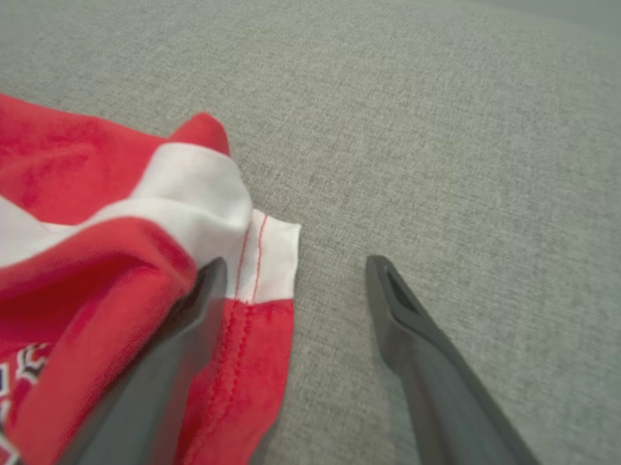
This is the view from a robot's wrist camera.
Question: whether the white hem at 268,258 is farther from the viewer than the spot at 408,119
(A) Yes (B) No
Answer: B

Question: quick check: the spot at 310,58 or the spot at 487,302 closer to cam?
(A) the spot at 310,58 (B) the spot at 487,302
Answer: B

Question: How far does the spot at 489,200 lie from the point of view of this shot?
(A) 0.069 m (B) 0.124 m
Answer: B

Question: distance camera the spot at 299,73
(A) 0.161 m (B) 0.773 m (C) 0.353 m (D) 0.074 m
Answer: A

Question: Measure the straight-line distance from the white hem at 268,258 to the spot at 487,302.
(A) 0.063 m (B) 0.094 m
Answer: A

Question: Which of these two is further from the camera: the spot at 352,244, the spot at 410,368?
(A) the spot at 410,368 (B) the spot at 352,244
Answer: B

